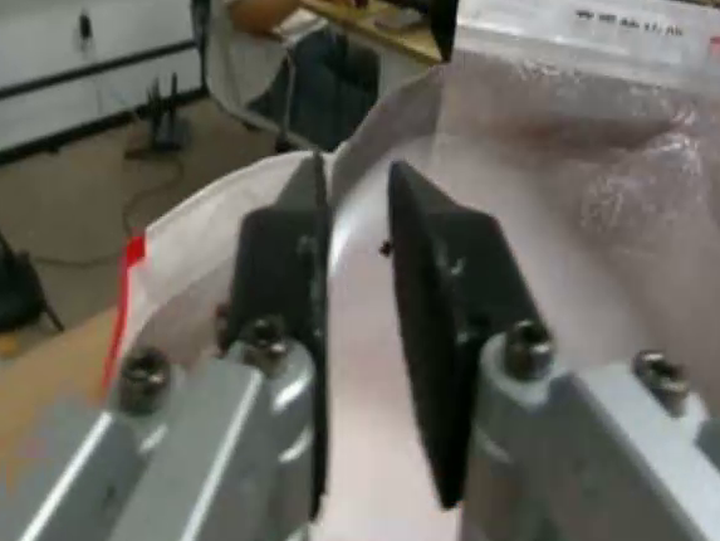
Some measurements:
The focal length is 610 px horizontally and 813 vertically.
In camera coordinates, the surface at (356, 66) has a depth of 1.83 metres.
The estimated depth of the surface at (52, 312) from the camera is 1.94 metres.
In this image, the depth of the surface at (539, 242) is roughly 0.31 metres.
